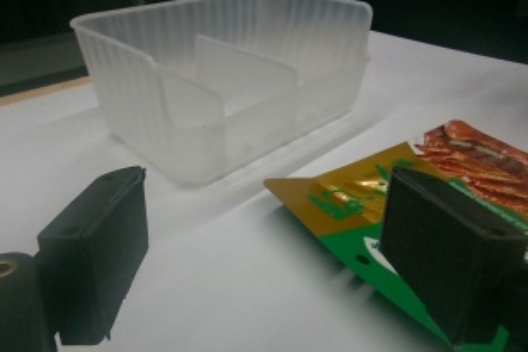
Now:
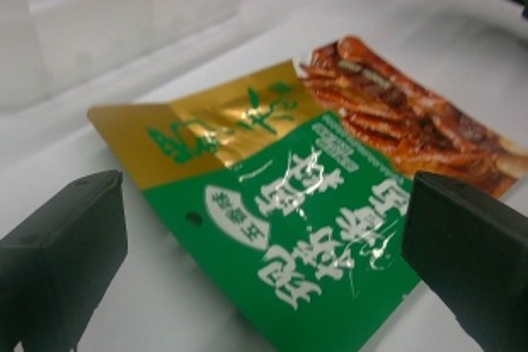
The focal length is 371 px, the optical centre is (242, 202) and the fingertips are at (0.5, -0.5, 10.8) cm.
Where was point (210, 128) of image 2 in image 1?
[352, 195]
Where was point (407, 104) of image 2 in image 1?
[527, 171]
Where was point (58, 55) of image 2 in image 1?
[233, 146]
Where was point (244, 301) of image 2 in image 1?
[420, 316]
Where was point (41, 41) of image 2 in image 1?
[226, 136]
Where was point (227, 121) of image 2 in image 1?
[364, 190]
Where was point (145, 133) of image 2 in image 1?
[307, 198]
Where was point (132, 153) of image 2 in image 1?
[303, 211]
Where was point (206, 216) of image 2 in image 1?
[372, 258]
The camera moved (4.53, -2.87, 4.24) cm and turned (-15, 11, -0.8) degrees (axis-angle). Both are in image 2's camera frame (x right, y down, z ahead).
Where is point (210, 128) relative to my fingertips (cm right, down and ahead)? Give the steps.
Same point in image 1: (352, 195)
Lens distortion: small
Without the rotation = (352, 195) rotated by (15, -11, 0.8) degrees = (281, 98)
Disparity in x = 281 - 210 = 71 px
Pixels from centre = 281 - 242 = 39 px
Depth = (focal length · move right - pixels from centre · move ahead) / disparity = (371 · 4.53 - 39 · 4.24) / 71 = (1680.63 - 165.36) / 71 = 1515.27 / 71 = 21.3 cm
Right of the camera = (x - centre x) · depth / focal length = (210 - 242) · 21.3 / 371 = -1.8 cm
Down from the camera = (y - centre y) · depth / focal length = (128 - 202) · 21.3 / 371 = -4.2 cm
Offset = (right, down, depth) - fingertips = (-1.8, -4.2, 21.3) - (0.5, -0.5, 10.8) = (-2.3, -3.7, 10.5) cm
Would closing now pinch that exact spot? no
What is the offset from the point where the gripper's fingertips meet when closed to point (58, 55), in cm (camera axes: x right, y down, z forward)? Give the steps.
Same point in image 1: (233, 146)
Lens distortion: small
Without the rotation = (233, 146) rotated by (15, -11, 0.8) degrees = (158, 36)
Disparity in x = 158 - 58 = 100 px
Pixels from centre = 158 - 242 = -84 px
Depth = (focal length · move right - pixels from centre · move ahead) / disparity = (371 · 4.53 - (-84) · 4.24) / 100 = (1680.63 - (-356.16)) / 100 = 2036.79 / 100 = 20.4 cm
Right of the camera = (x - centre x) · depth / focal length = (58 - 242) · 20.4 / 371 = -10.1 cm
Down from the camera = (y - centre y) · depth / focal length = (55 - 202) · 20.4 / 371 = -8.1 cm
Offset = (right, down, depth) - fingertips = (-10.1, -8.1, 20.4) - (0.5, -0.5, 10.8) = (-10.6, -7.6, 9.6) cm
Would closing now pinch that exact spot? no
